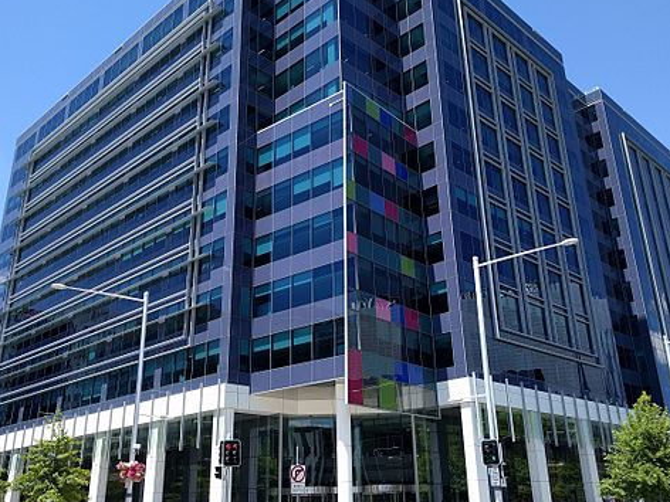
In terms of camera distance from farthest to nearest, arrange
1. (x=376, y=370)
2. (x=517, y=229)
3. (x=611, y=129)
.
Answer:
(x=611, y=129) → (x=517, y=229) → (x=376, y=370)

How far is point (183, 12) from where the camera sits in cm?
5993

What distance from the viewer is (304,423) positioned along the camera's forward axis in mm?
46022

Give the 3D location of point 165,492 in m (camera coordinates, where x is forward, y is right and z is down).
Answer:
(52.57, -12.80, 18.24)

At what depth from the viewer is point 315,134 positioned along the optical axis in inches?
1823

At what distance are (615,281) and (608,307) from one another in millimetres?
7921

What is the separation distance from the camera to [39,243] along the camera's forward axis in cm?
7558

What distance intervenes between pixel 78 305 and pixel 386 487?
33.0 meters

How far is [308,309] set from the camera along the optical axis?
140 ft

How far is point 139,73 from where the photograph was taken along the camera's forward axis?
64403mm

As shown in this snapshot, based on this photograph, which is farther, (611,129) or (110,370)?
(611,129)

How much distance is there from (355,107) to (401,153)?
5359 millimetres

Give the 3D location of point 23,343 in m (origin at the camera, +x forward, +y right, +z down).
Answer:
(69.62, -31.29, 9.31)

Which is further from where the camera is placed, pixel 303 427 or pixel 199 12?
pixel 199 12

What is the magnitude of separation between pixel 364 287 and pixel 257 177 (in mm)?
12913

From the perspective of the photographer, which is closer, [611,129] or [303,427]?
[303,427]

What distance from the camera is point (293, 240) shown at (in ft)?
148

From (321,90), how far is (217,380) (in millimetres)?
21308

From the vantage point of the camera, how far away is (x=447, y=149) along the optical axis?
4889cm

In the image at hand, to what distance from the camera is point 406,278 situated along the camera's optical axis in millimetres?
45700

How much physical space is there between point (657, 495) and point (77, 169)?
58.7 meters

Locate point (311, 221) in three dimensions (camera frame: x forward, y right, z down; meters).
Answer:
(44.44, -1.51, -1.89)

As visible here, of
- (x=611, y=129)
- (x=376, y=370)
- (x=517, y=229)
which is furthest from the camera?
(x=611, y=129)
